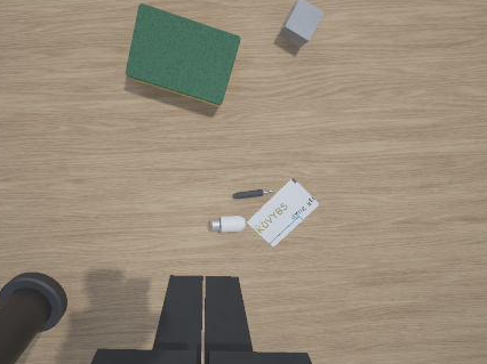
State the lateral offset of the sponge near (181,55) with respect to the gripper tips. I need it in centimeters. Close to 2.7 centimeters to the left.
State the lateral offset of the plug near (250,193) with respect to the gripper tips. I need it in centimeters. Close to 5.8 centimeters to the right.
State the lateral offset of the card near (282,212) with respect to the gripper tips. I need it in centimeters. Close to 10.4 centimeters to the right.
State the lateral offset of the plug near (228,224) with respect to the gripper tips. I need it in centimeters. Close to 2.8 centimeters to the right.
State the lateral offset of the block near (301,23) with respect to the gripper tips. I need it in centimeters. Close to 10.1 centimeters to the right.
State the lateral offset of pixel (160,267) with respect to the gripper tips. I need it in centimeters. Close to 6.6 centimeters to the left.
